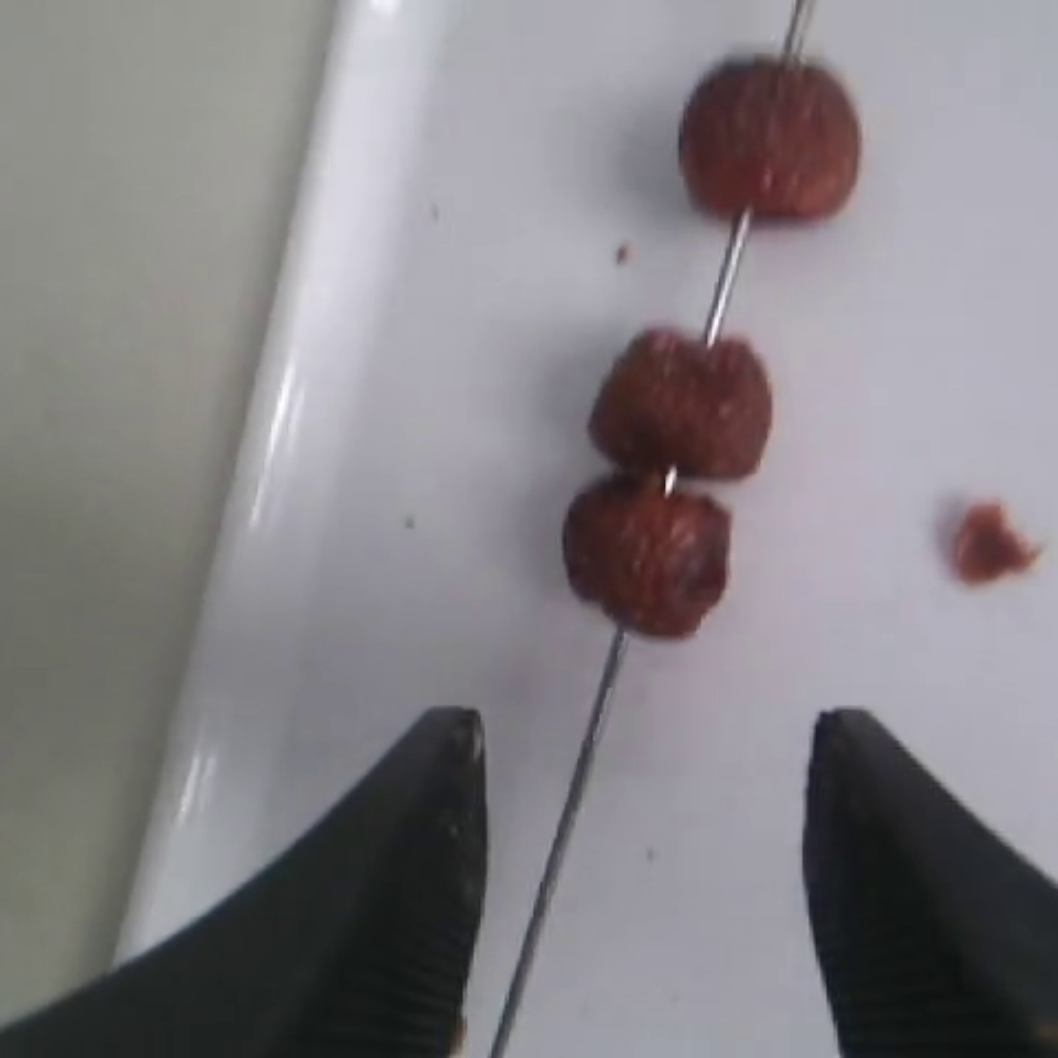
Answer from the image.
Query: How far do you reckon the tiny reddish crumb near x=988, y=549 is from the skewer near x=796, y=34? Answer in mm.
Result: 87
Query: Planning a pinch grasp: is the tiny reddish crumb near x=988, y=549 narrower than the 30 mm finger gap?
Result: yes
